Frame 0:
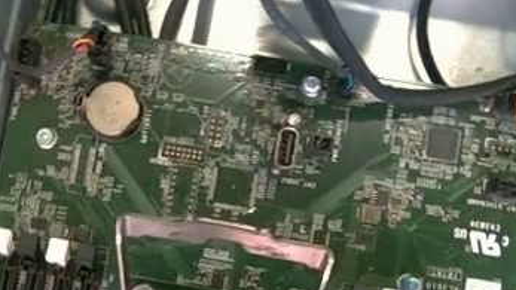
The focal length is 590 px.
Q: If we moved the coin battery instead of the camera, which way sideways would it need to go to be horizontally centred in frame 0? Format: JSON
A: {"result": "right"}
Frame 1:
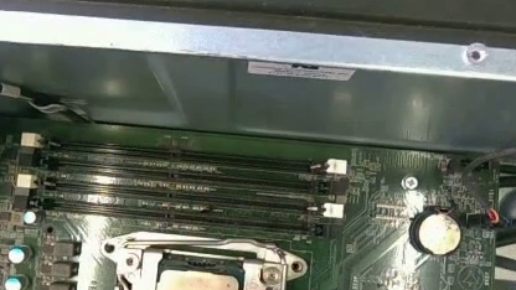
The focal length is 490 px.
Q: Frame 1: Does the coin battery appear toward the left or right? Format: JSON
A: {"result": "right"}
